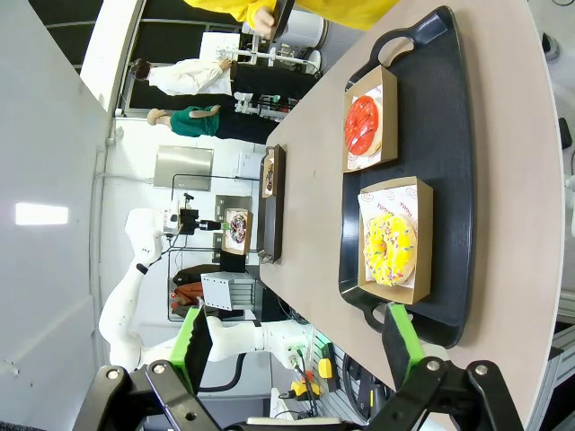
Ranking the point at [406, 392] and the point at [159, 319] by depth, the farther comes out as the point at [159, 319].
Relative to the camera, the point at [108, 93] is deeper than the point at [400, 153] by 345.4 centimetres.
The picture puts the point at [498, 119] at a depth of 26.8 centimetres.
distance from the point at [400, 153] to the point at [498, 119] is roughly 16.9 centimetres
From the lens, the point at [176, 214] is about 98.7 centimetres away.
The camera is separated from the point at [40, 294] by 238.4 centimetres.
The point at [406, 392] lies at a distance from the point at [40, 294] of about 335.4 centimetres.
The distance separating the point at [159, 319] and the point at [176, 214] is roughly 397.2 centimetres.
